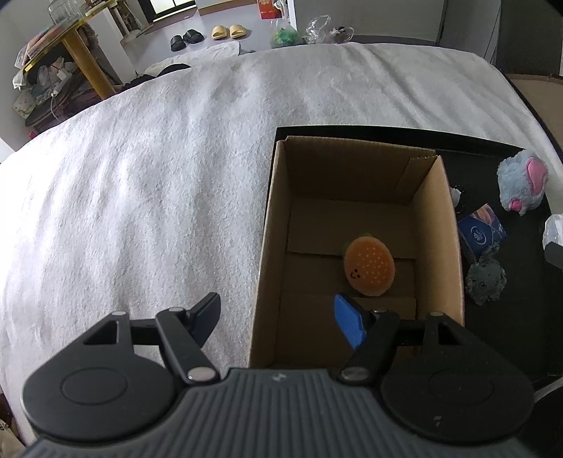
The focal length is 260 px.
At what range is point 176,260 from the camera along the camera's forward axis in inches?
11.43

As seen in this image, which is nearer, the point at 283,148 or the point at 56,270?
the point at 283,148

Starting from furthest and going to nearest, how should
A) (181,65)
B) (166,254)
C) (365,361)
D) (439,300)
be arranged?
1. (181,65)
2. (166,254)
3. (439,300)
4. (365,361)

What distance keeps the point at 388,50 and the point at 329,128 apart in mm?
336

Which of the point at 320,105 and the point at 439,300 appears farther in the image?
the point at 320,105

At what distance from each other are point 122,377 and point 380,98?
1.493ft

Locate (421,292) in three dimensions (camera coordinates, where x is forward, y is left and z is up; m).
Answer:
(0.216, -0.136, -0.054)

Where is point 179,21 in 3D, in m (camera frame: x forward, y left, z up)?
(1.757, 0.940, 2.052)

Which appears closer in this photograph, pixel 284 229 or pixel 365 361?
pixel 365 361

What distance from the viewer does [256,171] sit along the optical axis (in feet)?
1.074

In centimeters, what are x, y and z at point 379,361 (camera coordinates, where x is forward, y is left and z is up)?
(6.4, -2.9, -3.6)

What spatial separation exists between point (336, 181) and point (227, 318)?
176 mm

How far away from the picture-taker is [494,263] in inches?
8.55

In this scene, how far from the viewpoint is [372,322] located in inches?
3.77

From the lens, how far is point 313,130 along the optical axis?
0.306 metres

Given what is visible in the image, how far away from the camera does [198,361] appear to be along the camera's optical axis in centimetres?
6.5

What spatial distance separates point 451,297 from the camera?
16.0 centimetres

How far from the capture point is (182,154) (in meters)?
0.371

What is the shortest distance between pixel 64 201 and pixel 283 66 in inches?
19.98

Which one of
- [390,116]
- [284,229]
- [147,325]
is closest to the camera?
[147,325]

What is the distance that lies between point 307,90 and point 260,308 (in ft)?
1.226

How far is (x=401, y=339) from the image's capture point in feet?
0.282

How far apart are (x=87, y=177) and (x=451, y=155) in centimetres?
61.8
